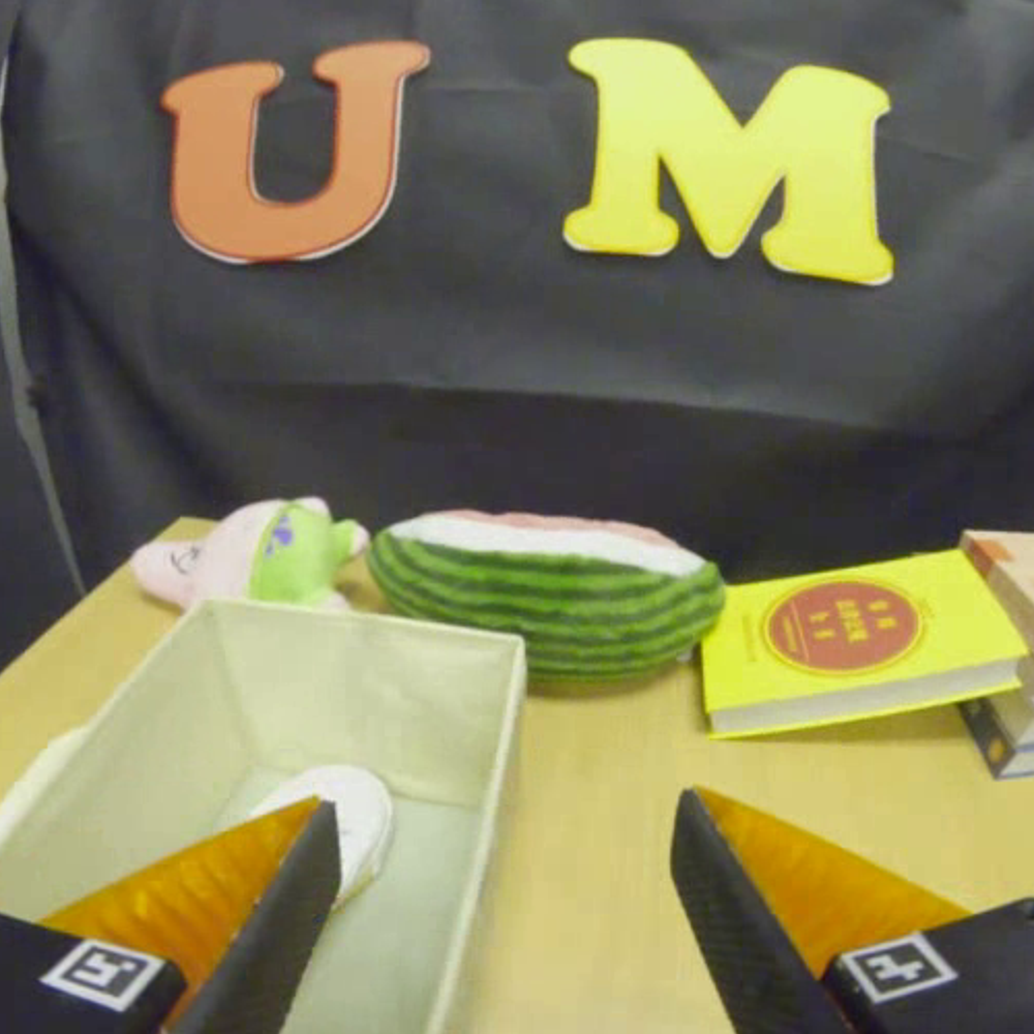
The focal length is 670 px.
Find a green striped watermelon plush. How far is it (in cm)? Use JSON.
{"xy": [551, 596], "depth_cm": 48.0}
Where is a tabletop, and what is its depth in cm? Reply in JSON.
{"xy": [602, 948], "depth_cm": 31.5}
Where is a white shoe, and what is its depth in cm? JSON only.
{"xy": [354, 807], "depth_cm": 35.9}
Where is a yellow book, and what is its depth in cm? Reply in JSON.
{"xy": [855, 637], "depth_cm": 48.8}
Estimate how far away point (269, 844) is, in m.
0.118
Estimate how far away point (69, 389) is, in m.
0.804
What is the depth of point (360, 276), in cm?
67.5
